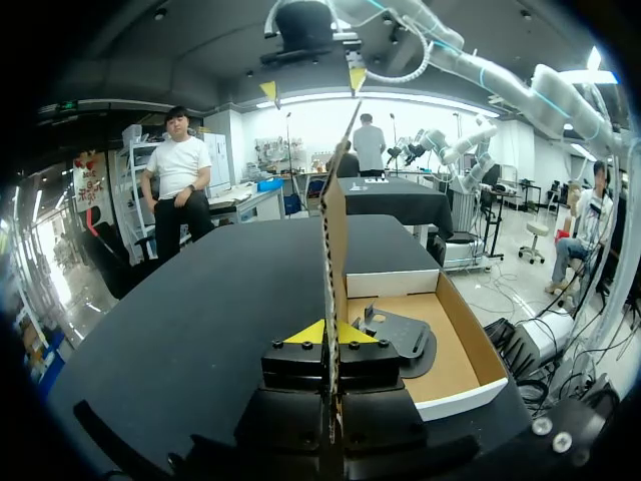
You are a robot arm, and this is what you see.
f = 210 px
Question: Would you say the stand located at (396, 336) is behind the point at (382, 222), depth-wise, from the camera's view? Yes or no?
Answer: No.

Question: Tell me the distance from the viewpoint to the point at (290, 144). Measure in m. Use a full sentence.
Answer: Along the camera's viewing axis, the point at (290, 144) is 4.344 m out.

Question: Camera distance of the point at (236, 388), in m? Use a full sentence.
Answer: Relative to the camera, the point at (236, 388) sits at a depth of 0.172 m.

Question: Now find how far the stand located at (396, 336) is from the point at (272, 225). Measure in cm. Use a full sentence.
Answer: As the crow flies, the point at (272, 225) to the stand located at (396, 336) is 59.9 cm.

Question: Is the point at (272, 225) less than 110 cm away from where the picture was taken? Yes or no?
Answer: Yes.

